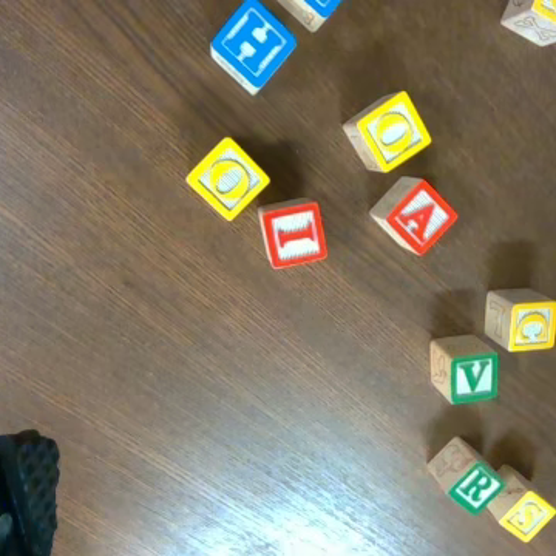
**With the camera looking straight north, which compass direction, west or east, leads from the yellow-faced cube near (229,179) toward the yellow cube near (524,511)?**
east

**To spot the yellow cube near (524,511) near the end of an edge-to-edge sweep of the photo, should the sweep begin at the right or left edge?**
left

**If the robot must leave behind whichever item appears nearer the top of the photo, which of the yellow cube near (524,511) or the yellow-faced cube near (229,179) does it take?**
the yellow cube

